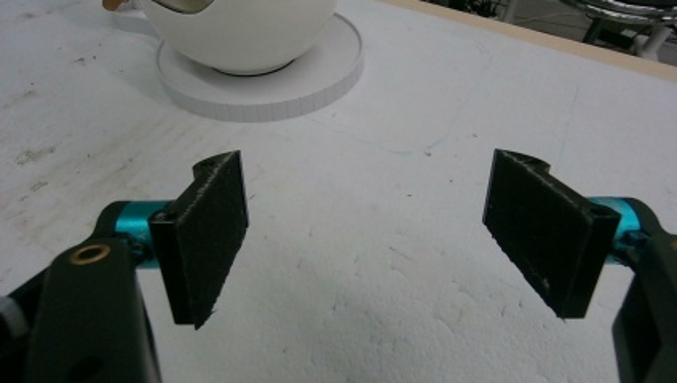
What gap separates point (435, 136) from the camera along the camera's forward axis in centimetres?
23.1

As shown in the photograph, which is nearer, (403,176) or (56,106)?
(403,176)

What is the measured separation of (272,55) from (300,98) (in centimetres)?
3.3

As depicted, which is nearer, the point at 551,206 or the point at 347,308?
the point at 551,206

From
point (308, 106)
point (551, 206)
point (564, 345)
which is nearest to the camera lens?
point (551, 206)

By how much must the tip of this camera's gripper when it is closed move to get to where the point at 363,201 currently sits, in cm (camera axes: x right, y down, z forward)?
(0.5, 0.0, 8.4)

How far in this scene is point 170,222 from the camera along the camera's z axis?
70 mm

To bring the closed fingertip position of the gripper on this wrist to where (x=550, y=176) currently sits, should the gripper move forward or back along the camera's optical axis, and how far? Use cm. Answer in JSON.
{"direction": "back", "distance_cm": 2.3}

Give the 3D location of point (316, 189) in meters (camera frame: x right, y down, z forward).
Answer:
(-0.012, -0.001, 0.201)

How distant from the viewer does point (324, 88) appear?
0.802 ft

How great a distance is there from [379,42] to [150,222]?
0.943ft

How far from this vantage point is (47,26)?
1.072 ft

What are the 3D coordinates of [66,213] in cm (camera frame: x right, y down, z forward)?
(-14.9, 1.2, 18.9)

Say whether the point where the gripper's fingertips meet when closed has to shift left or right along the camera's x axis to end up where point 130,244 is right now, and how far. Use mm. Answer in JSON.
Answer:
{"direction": "left", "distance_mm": 55}

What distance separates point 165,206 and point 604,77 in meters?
0.339

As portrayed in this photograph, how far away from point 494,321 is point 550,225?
89mm

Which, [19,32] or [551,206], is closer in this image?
[551,206]

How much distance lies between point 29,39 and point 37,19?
4.0 centimetres

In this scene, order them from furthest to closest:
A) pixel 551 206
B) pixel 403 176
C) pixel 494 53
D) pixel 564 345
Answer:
1. pixel 494 53
2. pixel 403 176
3. pixel 564 345
4. pixel 551 206

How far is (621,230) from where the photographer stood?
79 mm

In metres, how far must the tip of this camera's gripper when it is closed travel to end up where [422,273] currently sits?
0.072

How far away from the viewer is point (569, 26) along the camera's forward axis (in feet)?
5.501

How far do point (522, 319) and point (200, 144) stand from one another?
0.206m

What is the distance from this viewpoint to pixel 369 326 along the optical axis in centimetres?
15.2

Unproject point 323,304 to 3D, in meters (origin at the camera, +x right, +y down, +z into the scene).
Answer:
(-0.007, 0.051, 0.158)

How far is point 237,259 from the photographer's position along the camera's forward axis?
0.172 meters

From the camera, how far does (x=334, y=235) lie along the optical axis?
0.182m
